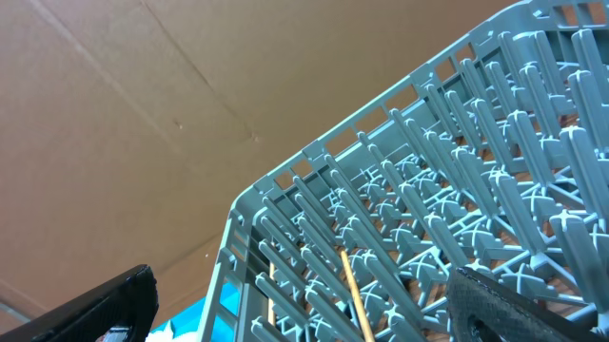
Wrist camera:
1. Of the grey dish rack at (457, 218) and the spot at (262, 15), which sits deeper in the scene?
That would be the spot at (262, 15).
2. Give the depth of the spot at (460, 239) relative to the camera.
Maybe 266 mm.
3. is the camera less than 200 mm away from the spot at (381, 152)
no
